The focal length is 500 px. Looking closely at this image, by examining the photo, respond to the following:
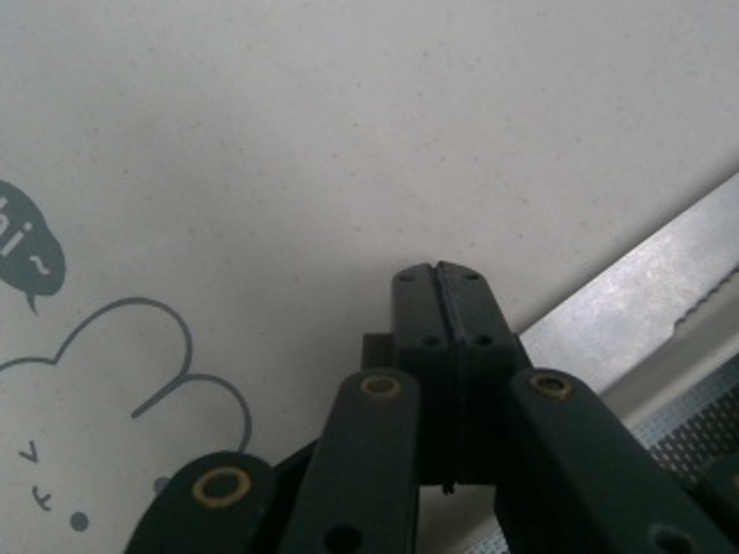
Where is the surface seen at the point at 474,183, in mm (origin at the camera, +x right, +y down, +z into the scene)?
(24, -21, 113)

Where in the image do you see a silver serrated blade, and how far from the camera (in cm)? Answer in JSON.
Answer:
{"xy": [696, 248], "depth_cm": 10.7}

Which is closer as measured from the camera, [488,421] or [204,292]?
[488,421]

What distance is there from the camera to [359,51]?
0.12 meters

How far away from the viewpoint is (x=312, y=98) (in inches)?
4.59

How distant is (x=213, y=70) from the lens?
0.390 feet

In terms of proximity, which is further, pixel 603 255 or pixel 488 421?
pixel 603 255

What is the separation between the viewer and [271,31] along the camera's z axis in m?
0.12

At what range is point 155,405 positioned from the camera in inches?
4.76

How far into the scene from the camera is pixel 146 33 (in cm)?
12.1

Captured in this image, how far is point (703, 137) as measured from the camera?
0.11 m

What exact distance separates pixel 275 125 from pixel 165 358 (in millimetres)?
61

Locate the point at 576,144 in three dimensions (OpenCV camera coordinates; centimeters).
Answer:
(4.6, -3.0, 11.0)

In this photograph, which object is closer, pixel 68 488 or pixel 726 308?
pixel 726 308

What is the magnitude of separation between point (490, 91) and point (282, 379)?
0.267 ft

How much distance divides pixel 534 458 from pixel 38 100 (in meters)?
0.14

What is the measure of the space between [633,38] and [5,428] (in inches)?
6.82

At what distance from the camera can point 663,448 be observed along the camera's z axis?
0.11 metres
